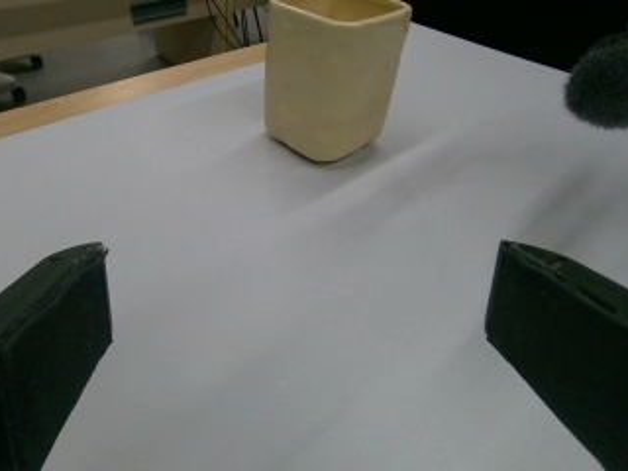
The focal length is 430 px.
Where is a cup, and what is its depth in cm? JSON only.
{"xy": [334, 73], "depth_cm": 28.8}
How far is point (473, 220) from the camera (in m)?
0.300
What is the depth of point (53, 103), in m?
0.461
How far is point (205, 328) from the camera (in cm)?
23.0
